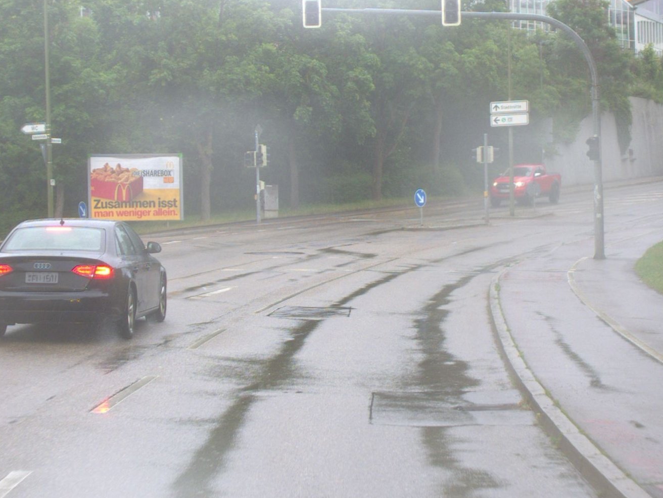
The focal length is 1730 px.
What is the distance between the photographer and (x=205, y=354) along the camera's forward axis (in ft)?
59.9

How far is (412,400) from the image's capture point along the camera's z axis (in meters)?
14.2

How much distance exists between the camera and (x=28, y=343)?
1919 cm

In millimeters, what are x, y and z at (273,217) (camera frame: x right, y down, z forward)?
(-2311, -1249, 69101)

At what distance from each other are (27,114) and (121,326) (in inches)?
1922

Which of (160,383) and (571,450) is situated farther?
(160,383)

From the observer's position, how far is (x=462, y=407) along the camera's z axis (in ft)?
45.4

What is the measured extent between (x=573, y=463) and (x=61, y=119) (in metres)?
46.9

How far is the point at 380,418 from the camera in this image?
12904mm

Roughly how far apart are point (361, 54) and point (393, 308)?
4877 centimetres

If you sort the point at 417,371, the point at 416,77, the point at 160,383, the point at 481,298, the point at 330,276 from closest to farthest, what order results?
the point at 160,383 < the point at 417,371 < the point at 481,298 < the point at 330,276 < the point at 416,77

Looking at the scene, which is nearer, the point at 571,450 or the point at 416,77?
the point at 571,450

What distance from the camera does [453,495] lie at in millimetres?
9611

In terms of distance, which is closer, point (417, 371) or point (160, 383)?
point (160, 383)

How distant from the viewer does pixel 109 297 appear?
19.0 metres

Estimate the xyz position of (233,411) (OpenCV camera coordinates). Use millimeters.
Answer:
(-766, 1264, 13533)

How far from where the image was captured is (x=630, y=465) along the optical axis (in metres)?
10.00

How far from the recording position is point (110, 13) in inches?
2680

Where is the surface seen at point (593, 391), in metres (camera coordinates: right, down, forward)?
(2.08, 1.12, 13.87)

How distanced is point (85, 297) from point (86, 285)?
14 centimetres

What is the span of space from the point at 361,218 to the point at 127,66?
11.6 m

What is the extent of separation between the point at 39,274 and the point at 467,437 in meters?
8.22

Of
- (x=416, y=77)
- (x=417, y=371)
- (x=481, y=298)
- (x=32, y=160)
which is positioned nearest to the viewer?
(x=417, y=371)
